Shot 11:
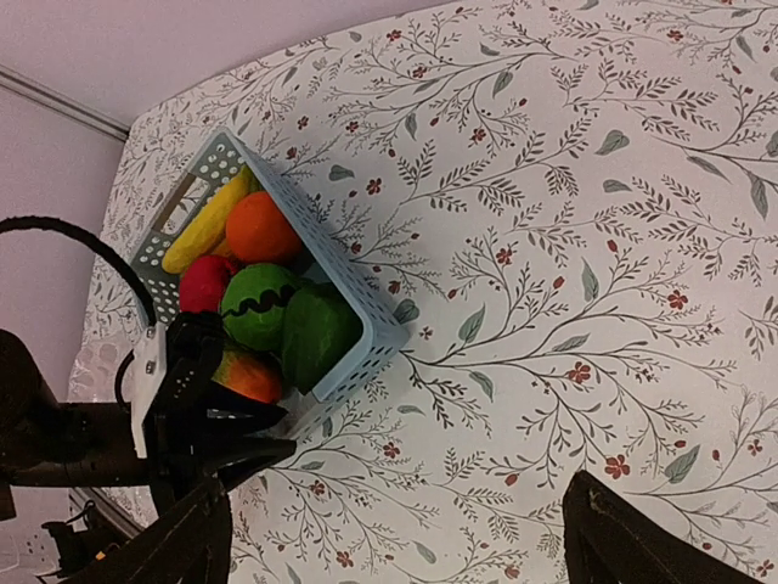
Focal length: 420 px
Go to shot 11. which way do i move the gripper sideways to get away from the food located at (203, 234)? right
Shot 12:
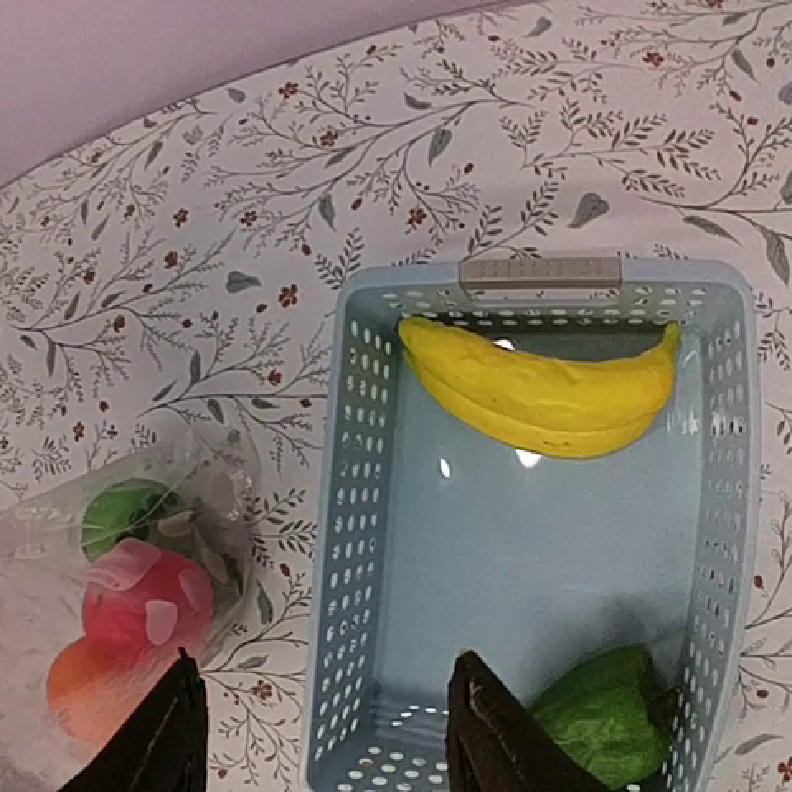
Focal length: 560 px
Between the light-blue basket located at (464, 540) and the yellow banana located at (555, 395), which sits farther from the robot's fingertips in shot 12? light-blue basket
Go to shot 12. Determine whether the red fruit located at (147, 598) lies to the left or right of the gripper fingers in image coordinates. left
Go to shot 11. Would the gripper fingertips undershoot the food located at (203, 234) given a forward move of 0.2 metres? yes
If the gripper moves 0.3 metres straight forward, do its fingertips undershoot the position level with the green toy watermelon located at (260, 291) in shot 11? no
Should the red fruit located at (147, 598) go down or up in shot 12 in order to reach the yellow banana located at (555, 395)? up
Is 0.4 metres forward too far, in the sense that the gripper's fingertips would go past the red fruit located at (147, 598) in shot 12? yes
